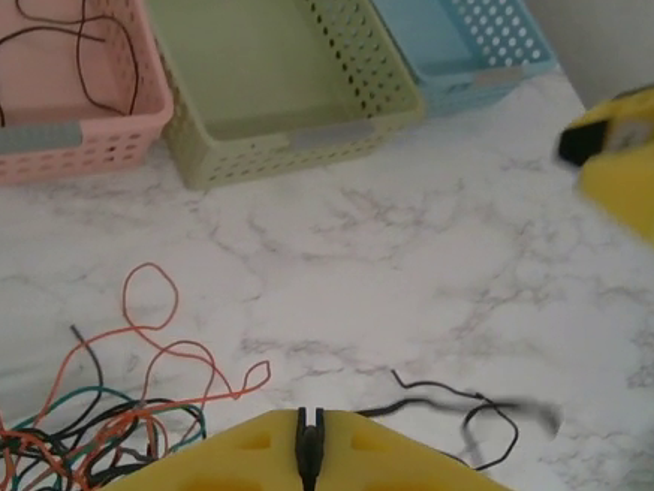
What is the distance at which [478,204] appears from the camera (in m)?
0.61

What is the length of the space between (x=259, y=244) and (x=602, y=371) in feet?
1.22

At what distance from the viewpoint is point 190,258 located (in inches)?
17.68

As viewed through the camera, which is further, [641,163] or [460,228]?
[460,228]

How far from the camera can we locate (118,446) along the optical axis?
0.37 metres

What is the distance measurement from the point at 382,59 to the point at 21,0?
1.010 feet

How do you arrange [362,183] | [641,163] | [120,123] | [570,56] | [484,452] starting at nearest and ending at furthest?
1. [641,163]
2. [120,123]
3. [484,452]
4. [362,183]
5. [570,56]

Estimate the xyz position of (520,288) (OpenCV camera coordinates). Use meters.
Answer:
(0.192, 0.043, 0.587)

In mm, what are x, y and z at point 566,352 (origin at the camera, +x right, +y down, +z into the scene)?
(235, 106, 578)

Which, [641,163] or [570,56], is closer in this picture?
[641,163]

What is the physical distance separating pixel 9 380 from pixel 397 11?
1.822 feet

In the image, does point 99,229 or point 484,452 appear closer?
point 99,229

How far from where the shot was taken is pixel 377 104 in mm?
550

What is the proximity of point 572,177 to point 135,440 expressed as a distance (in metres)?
0.56

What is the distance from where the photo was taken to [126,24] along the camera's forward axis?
0.44 meters

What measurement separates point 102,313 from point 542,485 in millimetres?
391

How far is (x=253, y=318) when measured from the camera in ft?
1.48

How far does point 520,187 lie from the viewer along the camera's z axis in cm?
65.1

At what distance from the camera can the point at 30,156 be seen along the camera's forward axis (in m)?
0.38

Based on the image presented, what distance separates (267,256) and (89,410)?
18.0 cm

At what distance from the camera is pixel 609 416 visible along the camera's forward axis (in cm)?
56.7

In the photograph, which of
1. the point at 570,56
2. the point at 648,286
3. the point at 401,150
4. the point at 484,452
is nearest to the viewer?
the point at 484,452

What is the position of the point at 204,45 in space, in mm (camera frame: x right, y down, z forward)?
(-113, -183, 537)
